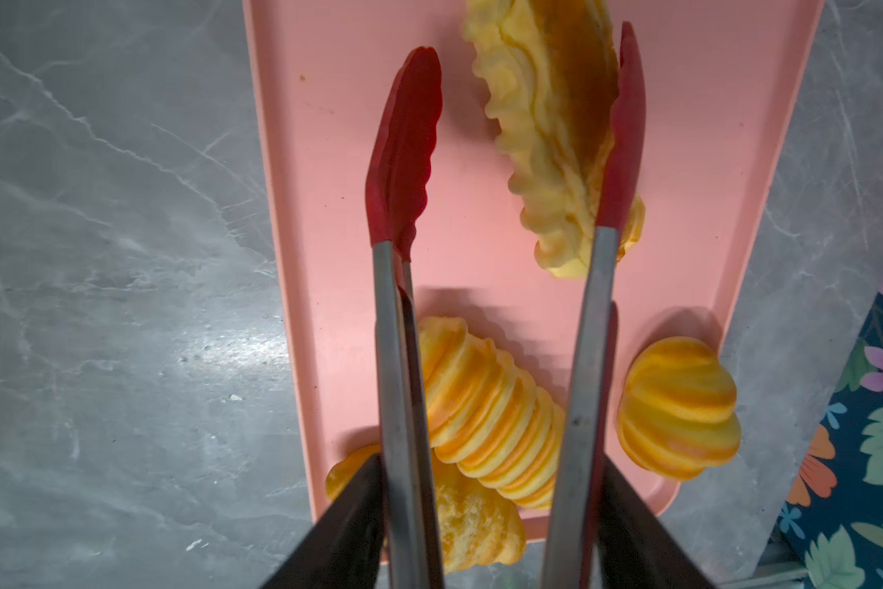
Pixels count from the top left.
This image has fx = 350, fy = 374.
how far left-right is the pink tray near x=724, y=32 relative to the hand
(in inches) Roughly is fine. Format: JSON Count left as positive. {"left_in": -5}
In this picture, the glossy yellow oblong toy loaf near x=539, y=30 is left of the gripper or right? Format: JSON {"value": "right"}
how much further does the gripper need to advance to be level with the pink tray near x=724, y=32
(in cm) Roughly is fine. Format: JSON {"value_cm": 15}
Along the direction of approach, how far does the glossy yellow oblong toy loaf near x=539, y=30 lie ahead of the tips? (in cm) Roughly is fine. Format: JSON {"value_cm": 8}
